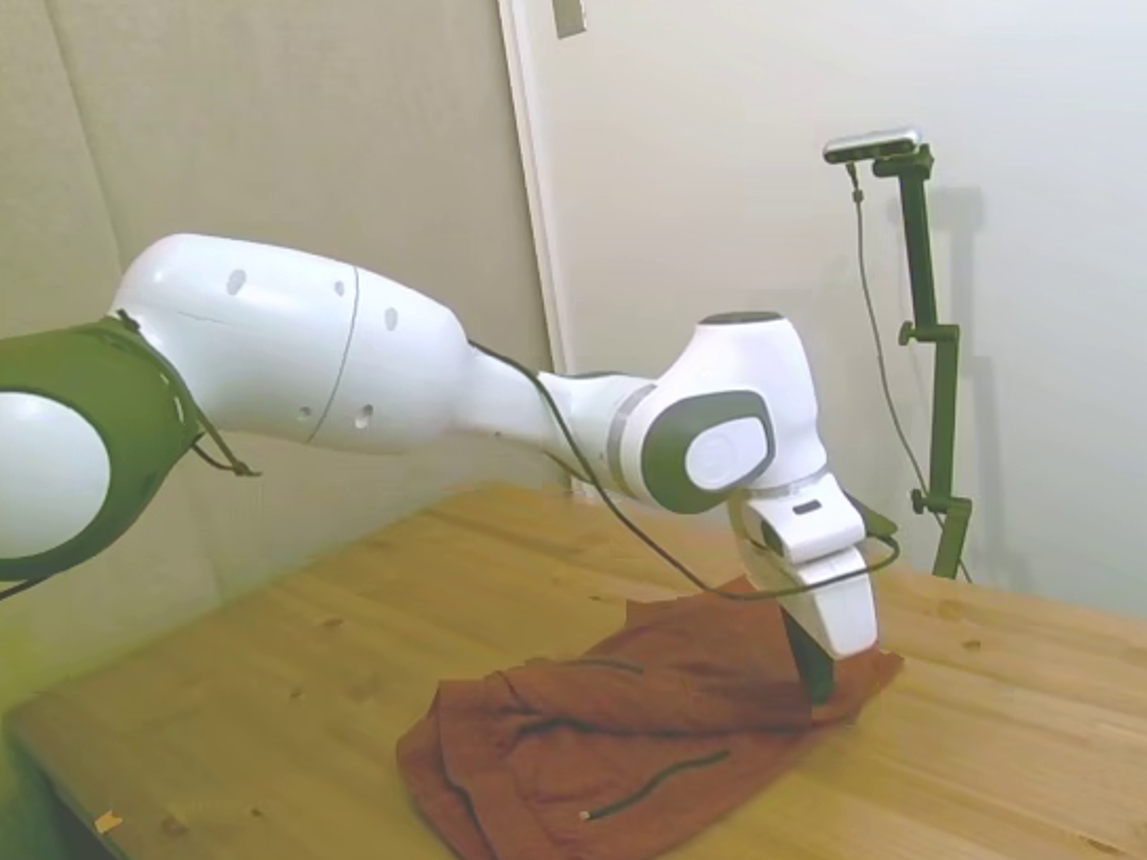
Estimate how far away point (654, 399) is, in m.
0.582
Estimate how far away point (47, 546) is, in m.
0.340
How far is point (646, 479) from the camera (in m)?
0.570
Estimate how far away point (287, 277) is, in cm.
43.4
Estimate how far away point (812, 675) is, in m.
0.692
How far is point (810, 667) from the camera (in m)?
0.691
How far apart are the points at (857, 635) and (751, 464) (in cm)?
14.7
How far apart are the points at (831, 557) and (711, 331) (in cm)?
18.7
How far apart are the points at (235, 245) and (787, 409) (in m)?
0.387
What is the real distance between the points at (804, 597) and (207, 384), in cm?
44.2
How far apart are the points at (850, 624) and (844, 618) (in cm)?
0.7
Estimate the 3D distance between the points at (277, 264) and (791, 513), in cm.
39.4
